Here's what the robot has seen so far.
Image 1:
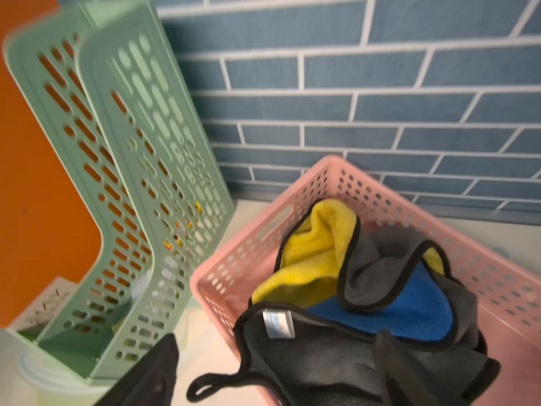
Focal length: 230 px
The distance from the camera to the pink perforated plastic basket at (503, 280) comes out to 24.0 centimetres.
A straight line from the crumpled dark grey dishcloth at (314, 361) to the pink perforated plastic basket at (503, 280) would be 21.7 centimetres long.
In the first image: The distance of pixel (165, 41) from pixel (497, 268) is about 39.0 centimetres.
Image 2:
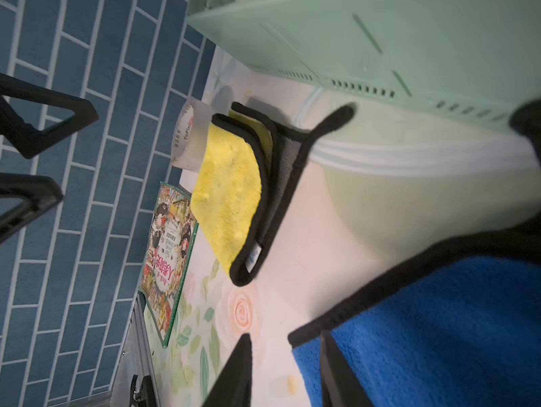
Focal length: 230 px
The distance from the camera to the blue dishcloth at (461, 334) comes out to 8.2 centimetres.
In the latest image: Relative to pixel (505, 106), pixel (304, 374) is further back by 5.0 centimetres.
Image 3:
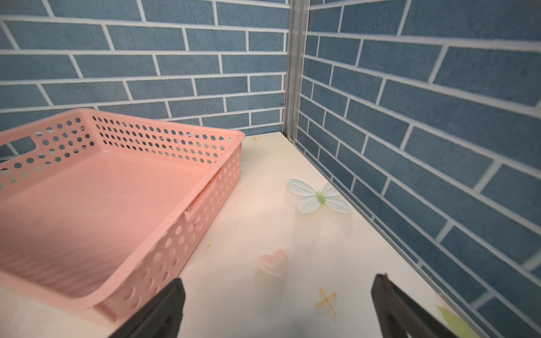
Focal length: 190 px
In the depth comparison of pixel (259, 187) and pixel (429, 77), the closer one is pixel (429, 77).
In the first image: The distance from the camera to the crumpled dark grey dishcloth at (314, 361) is 22.6 centimetres.
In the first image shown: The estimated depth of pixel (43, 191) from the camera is 22.1 centimetres.
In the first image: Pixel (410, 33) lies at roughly 22.3 centimetres from the camera.
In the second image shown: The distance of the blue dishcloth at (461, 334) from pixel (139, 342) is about 58.9 centimetres.
